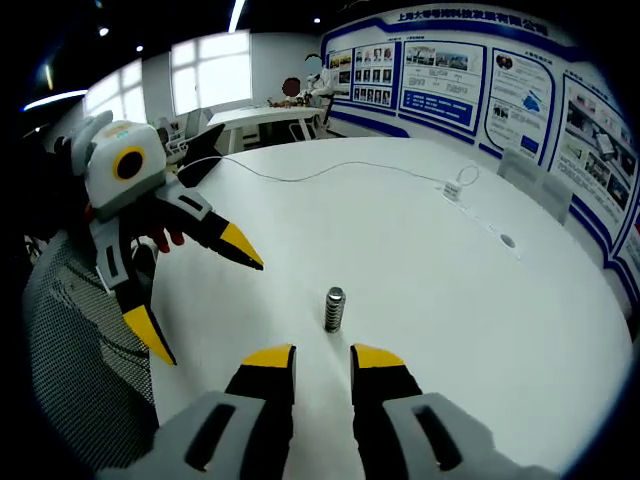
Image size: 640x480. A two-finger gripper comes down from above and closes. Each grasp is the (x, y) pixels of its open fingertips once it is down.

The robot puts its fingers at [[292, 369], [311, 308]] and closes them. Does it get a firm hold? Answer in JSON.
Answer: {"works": false, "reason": "slips"}

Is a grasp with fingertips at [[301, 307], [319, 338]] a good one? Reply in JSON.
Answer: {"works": false, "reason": "slips"}

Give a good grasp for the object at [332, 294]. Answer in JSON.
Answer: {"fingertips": [[312, 310], [354, 315]]}

